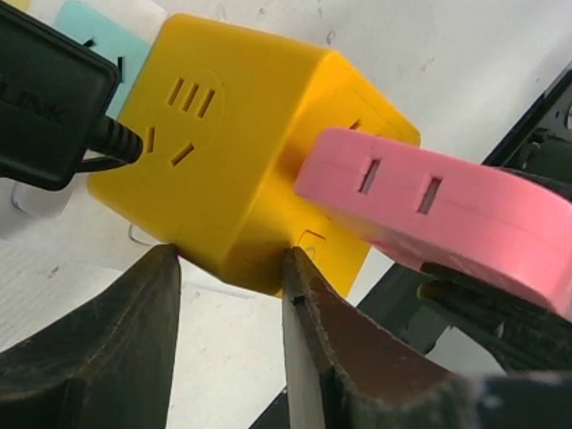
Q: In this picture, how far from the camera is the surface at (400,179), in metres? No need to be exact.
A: approx. 0.11 metres
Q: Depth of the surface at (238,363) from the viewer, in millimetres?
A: approx. 308 millimetres
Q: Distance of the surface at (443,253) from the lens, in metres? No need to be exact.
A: approx. 0.11 metres
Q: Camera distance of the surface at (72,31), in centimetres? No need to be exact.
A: approx. 15 centimetres
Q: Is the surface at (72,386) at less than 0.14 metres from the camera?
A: yes
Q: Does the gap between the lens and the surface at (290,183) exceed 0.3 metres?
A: no
